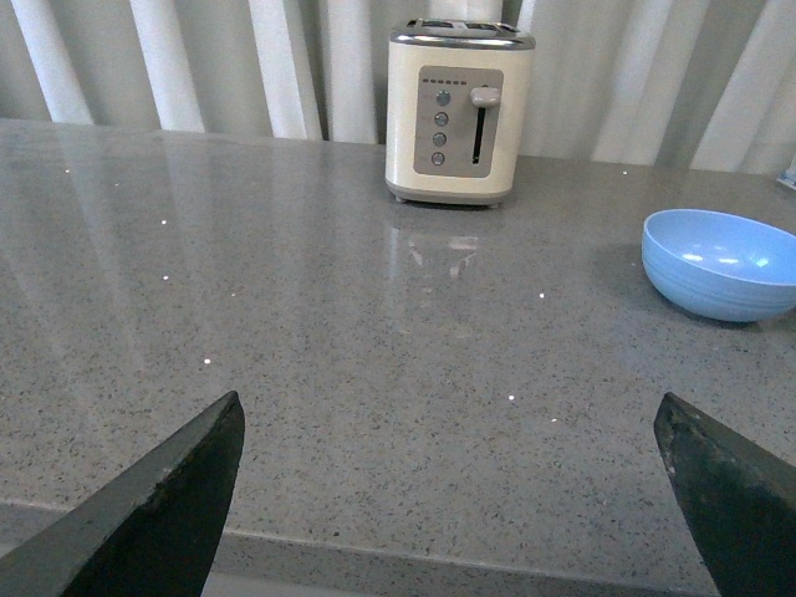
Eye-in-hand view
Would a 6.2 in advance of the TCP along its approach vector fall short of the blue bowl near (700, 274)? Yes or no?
Yes

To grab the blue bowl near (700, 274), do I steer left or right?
right

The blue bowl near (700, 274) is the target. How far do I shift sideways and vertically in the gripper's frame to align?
Right 8.3 in; down 3.5 in

